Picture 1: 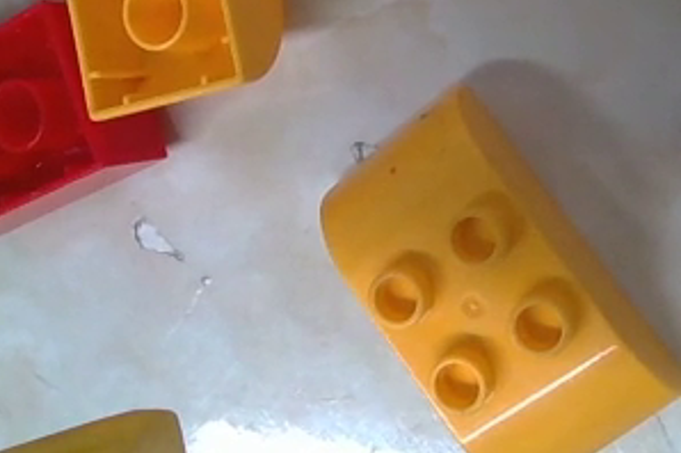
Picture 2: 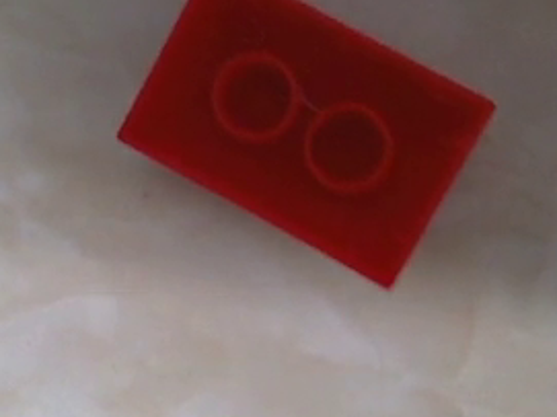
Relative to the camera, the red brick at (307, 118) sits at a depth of 12.2 cm.
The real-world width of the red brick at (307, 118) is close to 3.1 cm.
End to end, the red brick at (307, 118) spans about 4.8 cm.
